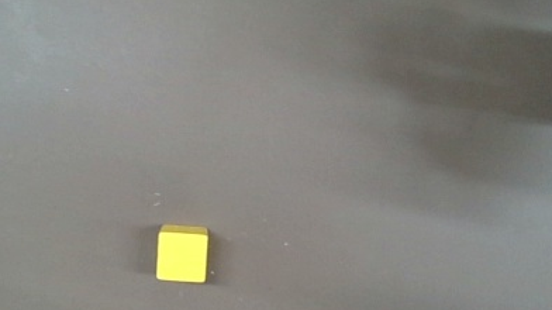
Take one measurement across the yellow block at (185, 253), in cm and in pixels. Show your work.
Physical size ≈ 4.9 cm
Opposite edges: (158, 252), (206, 255)
Apparent size = √((206 − 158)² + (255 − 252)²) = 48 px
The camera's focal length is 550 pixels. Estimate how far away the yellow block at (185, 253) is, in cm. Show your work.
Depth = focal length × physical size / apparent size = 550 × 4.9 / 48 = 56.1 cm
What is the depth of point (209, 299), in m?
0.610
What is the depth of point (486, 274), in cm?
60.0
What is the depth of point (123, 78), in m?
0.593
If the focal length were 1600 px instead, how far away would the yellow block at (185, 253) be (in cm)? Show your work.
Depth = focal length × physical size / apparent size = 1600 × 4.9 / 48 = 163.3 cm
